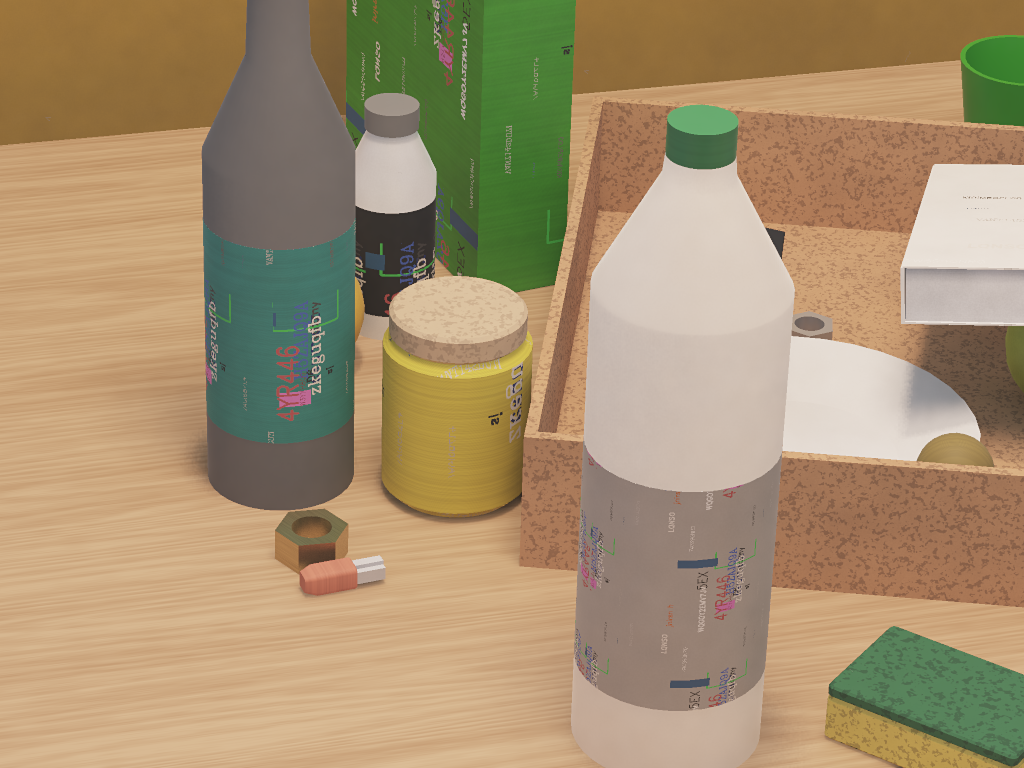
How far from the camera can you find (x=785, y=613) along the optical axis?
1.655 meters

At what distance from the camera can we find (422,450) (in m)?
1.701

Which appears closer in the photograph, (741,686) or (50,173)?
(741,686)

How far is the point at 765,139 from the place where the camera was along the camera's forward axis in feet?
6.527

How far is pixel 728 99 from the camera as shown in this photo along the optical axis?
2174 mm

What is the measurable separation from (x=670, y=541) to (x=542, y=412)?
222 mm

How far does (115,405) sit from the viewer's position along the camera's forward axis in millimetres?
1813

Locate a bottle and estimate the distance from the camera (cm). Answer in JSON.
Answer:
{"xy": [681, 466], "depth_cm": 144.8}

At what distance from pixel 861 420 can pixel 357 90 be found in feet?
1.347

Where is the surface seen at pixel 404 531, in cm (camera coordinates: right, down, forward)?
(-5.4, 7.5, 171.1)

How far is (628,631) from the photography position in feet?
4.912

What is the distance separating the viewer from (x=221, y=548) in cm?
169.2

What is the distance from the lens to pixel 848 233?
2.007 m

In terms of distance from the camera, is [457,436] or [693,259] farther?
[457,436]

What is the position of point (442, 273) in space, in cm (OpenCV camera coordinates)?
(-4.0, -6.4, 195.5)

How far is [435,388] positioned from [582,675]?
0.208m

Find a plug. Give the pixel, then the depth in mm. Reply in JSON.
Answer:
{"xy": [340, 575], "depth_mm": 1654}

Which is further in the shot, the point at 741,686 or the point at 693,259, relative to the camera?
the point at 741,686

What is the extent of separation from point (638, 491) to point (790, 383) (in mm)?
385
